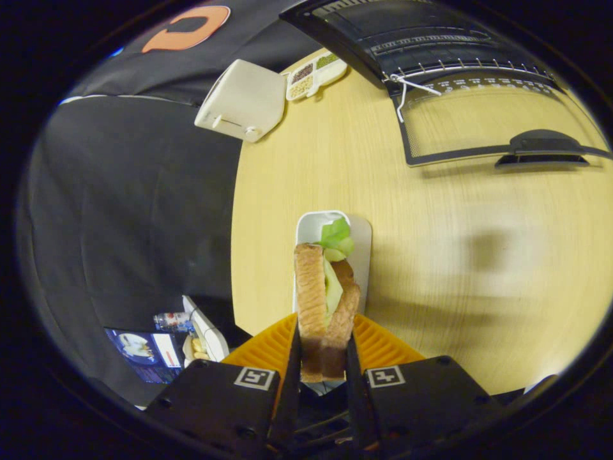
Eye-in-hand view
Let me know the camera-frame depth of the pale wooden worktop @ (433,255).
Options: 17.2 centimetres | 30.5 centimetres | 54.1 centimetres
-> 17.2 centimetres
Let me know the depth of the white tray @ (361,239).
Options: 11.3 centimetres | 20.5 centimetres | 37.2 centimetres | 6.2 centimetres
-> 20.5 centimetres
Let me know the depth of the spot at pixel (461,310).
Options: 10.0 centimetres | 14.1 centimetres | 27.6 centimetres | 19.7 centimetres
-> 14.1 centimetres
